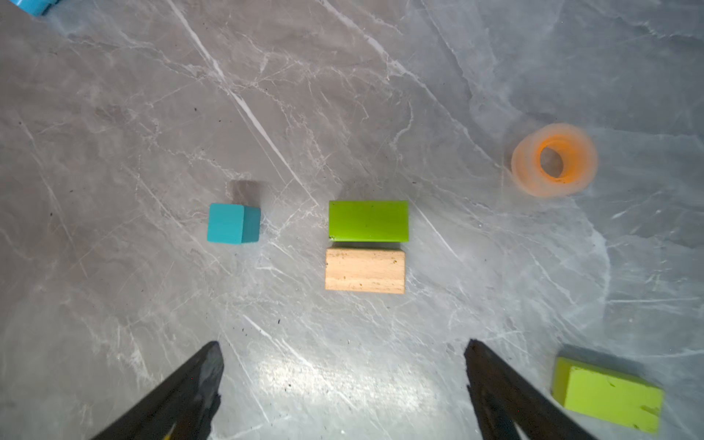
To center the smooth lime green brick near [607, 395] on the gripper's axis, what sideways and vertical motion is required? 0.191 m to the right, 0.101 m down
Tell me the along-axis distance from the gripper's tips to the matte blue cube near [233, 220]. around 0.113 m
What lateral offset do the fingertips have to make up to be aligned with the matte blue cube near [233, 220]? 0.086 m to the left
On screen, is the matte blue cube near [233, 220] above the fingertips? yes
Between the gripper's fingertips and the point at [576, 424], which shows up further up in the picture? the gripper's fingertips
